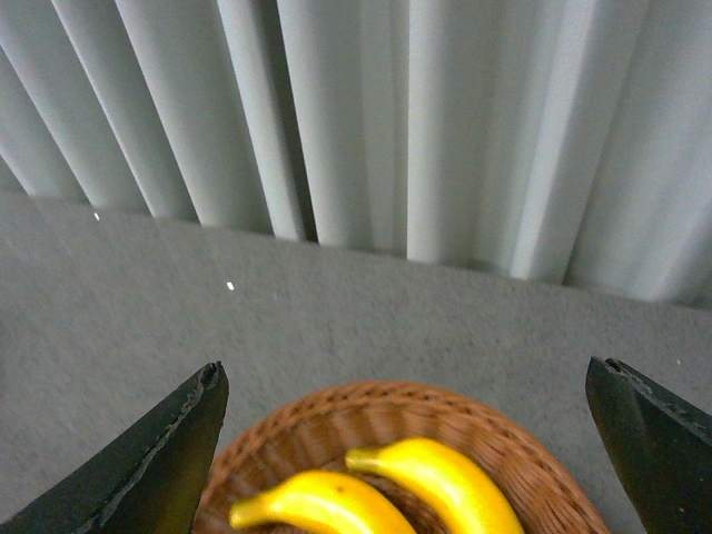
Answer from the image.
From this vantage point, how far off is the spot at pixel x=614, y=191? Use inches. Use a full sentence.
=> The range from the camera to the spot at pixel x=614, y=191 is 15.6 in.
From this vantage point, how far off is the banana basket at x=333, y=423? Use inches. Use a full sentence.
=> The range from the camera to the banana basket at x=333, y=423 is 12.2 in.
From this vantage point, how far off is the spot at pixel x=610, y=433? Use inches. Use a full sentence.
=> The range from the camera to the spot at pixel x=610, y=433 is 3.6 in.
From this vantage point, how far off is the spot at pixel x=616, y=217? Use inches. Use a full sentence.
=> The range from the camera to the spot at pixel x=616, y=217 is 16.2 in.
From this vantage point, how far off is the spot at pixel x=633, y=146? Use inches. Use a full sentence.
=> The range from the camera to the spot at pixel x=633, y=146 is 14.3 in.
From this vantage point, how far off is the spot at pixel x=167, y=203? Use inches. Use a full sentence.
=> The range from the camera to the spot at pixel x=167, y=203 is 23.8 in.
